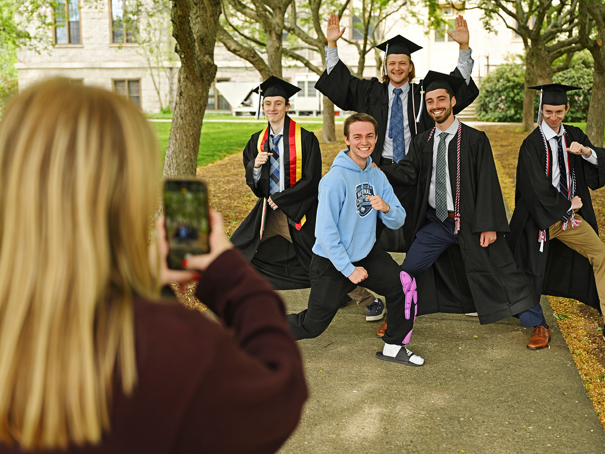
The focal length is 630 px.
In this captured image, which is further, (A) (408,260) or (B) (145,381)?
(A) (408,260)

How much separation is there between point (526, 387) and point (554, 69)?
2091cm

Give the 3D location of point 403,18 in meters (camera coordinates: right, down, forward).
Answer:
(4.03, -8.31, 24.94)

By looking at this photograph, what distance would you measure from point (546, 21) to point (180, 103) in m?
20.3

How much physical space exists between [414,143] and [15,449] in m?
4.14

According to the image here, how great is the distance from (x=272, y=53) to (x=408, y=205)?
34.2ft

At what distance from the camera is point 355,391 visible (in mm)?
4088

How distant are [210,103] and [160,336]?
138ft

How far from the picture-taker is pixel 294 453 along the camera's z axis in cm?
340

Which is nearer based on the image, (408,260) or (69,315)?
(69,315)

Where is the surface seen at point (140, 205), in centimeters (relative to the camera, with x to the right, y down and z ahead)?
(-31, -4, 123)

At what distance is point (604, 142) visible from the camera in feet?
66.8

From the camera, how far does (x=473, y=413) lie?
3753 millimetres

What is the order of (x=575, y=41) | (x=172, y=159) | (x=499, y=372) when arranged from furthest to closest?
(x=575, y=41), (x=172, y=159), (x=499, y=372)

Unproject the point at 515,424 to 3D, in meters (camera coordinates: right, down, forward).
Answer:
(1.23, 1.14, 3.61)

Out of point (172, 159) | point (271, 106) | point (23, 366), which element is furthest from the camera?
point (172, 159)

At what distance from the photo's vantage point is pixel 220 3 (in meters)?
7.94

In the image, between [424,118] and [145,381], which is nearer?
[145,381]

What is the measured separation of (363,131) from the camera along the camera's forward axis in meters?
4.35

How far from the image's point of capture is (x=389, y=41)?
5.71 metres

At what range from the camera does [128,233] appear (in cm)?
121

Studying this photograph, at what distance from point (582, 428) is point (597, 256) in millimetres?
1666

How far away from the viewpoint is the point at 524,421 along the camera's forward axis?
3.64 m
